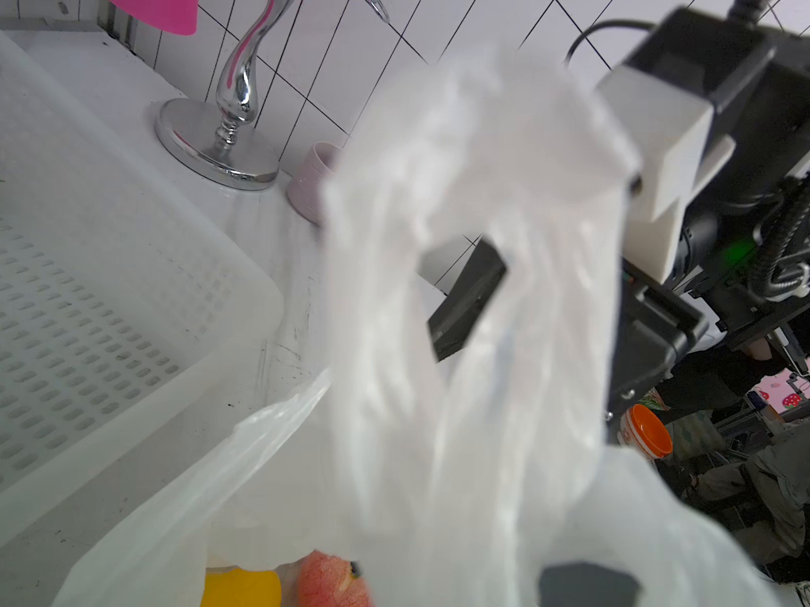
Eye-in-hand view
Operator: fingertips to the white basket at 101,299, forward component along the gripper's pointing direction only? (Unit: cm) Round it.
Robot: 20
Operator: lateral delta fingertips to the white basket at 101,299
(Unit: cm) Round it. Positive means right.
Robot: -30
